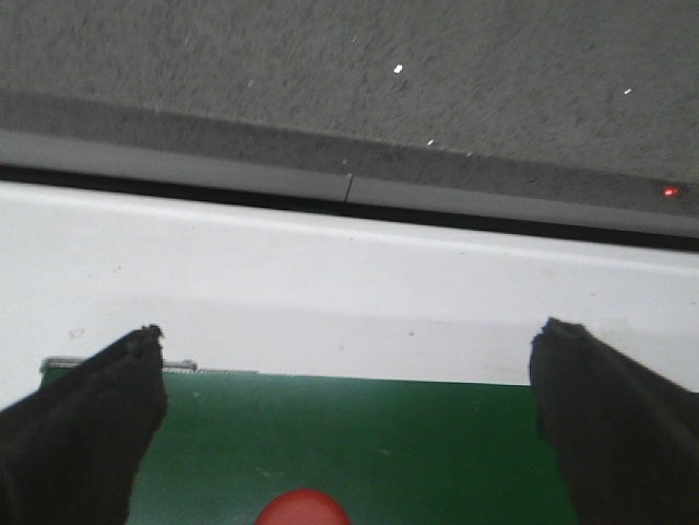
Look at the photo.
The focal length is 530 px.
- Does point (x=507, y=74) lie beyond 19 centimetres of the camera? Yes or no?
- yes
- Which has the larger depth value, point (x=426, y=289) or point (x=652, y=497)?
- point (x=426, y=289)
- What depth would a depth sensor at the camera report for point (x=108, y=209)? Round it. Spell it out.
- forty-one centimetres
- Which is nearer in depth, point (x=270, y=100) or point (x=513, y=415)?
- point (x=513, y=415)
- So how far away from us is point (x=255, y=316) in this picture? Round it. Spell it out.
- thirty-eight centimetres
